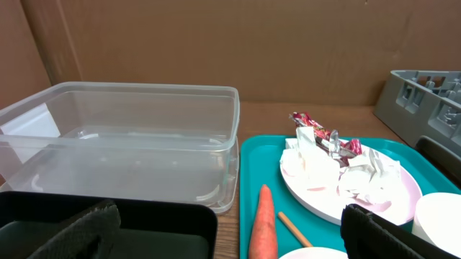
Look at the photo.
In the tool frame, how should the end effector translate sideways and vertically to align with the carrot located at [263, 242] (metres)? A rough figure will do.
To line the gripper up with the carrot located at [263, 242] in its own frame, it should move 0.03 m to the right and 0.13 m down.
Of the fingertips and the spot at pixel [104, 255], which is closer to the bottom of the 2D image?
The spot at pixel [104, 255] is nearer the bottom of the 2D image than the fingertips.
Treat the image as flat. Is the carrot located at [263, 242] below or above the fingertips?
The carrot located at [263, 242] appears below the fingertips in the image.
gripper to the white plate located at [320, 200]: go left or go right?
Hmm, right.
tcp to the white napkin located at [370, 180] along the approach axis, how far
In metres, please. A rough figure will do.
About 0.19 m.
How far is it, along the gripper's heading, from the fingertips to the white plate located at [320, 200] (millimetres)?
That'd be 167 mm.
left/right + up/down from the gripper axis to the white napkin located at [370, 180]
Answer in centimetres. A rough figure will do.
Shift 19 cm to the right and 13 cm down.
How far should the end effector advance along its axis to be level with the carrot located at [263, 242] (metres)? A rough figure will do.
Roughly 0.09 m ahead of the tips.
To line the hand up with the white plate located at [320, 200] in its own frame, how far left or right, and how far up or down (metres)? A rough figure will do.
To center the white plate located at [320, 200] on the tool axis, the gripper moves 0.12 m to the right and 0.15 m down.
